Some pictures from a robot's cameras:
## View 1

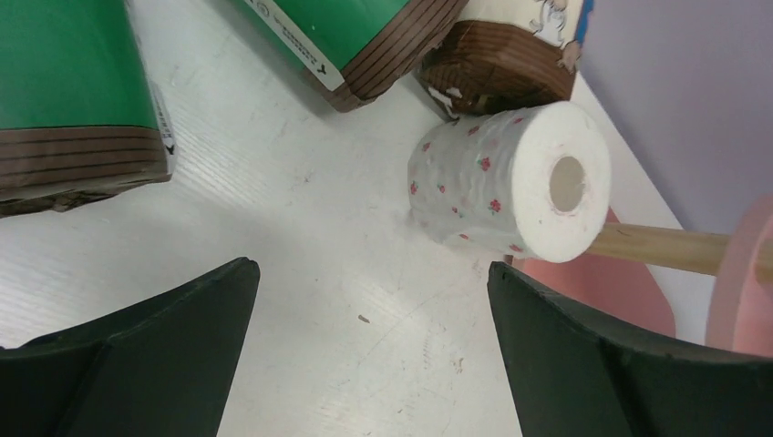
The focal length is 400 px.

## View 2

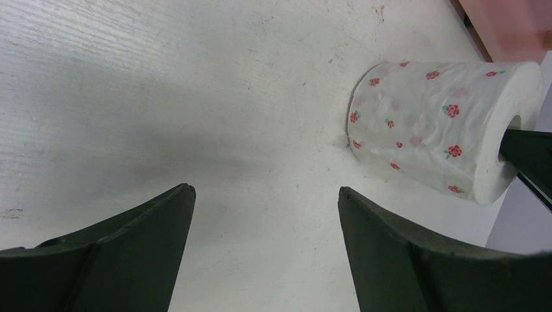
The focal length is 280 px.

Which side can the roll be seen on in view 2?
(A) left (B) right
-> B
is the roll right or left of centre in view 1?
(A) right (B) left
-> A
